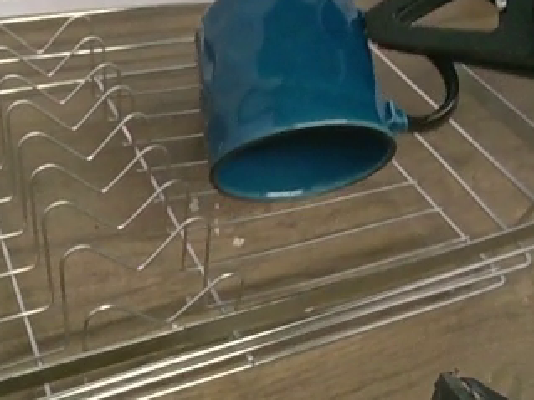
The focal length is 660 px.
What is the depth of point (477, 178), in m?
0.55
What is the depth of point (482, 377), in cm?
40.4
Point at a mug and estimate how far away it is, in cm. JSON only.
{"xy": [298, 121], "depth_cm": 27.4}
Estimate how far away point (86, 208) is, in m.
0.47
